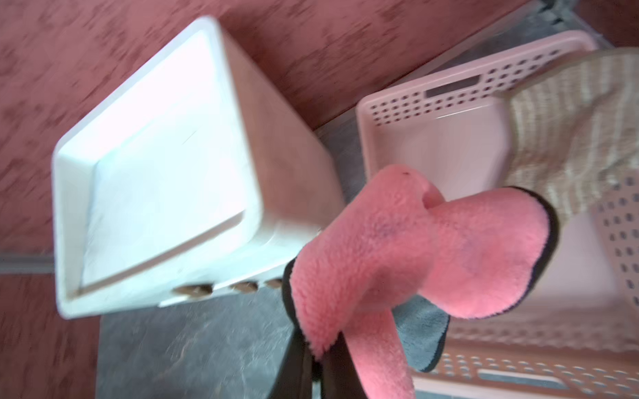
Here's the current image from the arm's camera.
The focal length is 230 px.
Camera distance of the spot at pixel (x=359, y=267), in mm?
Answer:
81
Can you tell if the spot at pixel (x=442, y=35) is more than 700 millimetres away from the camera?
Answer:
No
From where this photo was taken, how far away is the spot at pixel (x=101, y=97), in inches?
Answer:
11.6
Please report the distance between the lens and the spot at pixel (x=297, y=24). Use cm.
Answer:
29.6
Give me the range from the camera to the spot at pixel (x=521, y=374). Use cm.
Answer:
24.0
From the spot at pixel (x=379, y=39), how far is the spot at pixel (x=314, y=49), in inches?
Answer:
4.2
